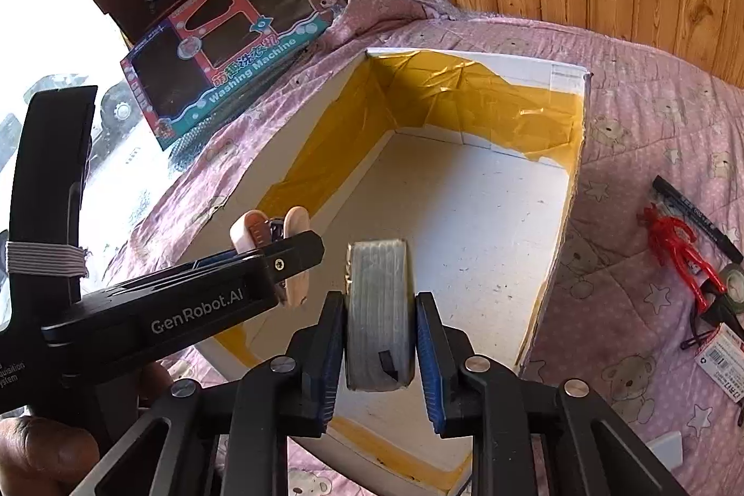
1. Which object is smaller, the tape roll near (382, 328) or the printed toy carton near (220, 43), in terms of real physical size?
The tape roll
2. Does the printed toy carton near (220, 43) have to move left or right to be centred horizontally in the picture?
Right
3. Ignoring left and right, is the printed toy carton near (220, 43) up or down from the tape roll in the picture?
Up
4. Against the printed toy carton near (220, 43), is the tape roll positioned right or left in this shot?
Right
